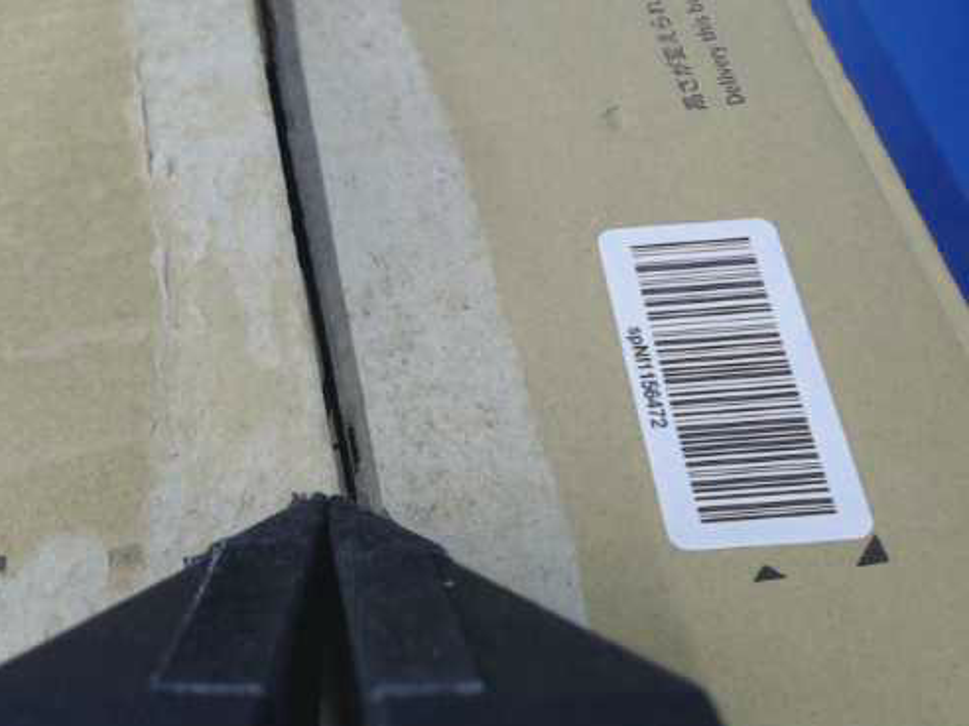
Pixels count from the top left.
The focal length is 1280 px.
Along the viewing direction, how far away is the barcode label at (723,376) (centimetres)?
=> 18.3 centimetres.
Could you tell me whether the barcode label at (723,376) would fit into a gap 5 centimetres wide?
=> yes
